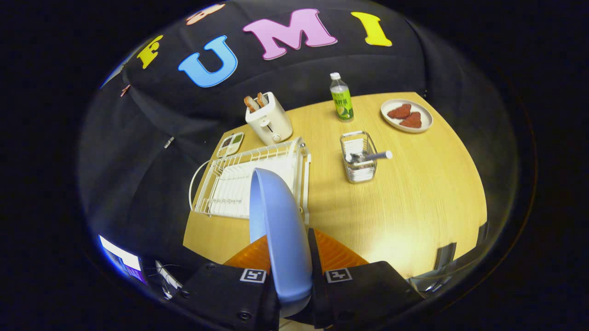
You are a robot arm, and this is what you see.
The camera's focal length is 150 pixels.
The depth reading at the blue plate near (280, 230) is 9.0 centimeters.
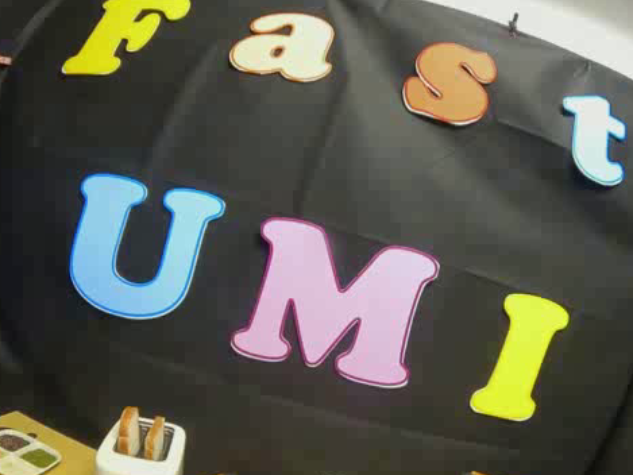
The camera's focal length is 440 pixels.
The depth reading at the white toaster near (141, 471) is 47.6 centimeters.
